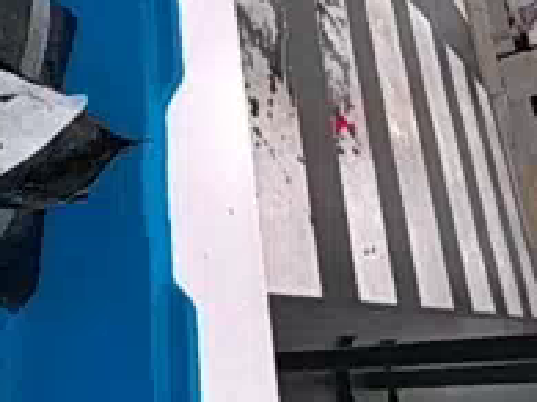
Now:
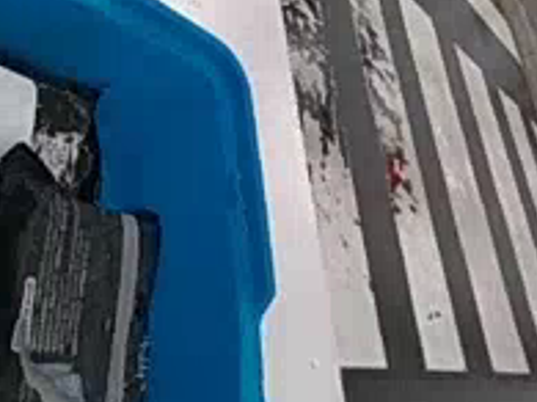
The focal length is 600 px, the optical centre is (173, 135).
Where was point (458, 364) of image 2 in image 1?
[389, 298]
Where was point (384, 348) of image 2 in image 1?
[320, 278]
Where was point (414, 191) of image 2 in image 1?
[358, 134]
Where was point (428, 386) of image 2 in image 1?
[359, 316]
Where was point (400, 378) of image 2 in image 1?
[334, 307]
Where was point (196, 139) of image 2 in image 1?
out of view
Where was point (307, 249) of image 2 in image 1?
[232, 106]
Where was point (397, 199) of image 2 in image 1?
[342, 141]
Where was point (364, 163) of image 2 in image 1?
[311, 105]
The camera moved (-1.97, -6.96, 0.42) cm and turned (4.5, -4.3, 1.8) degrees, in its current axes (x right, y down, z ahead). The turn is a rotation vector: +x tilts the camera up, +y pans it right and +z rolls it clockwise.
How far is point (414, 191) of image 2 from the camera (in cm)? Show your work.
Same point in image 1: (358, 134)
Lens distortion: small
Corrected for the turn = (358, 134) rotated by (-4.5, 4.3, -1.8) degrees = (410, 175)
Parallax in y = 175 − 191 = -16 px
Pixels from centre = 175 − 135 = 40 px
Depth = (focal length × move down − pixels from centre × move ahead) / parallax = (600 × (-6.96) − 40 × 0.42) / (-16) = (-4176 − 16.8) / (-16) = -4192.8 / (-16) = 262.1 cm
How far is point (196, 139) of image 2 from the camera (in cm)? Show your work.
Same point in image 1: out of view, so can't triangulate
Depth by eye ≈ 27.8 cm
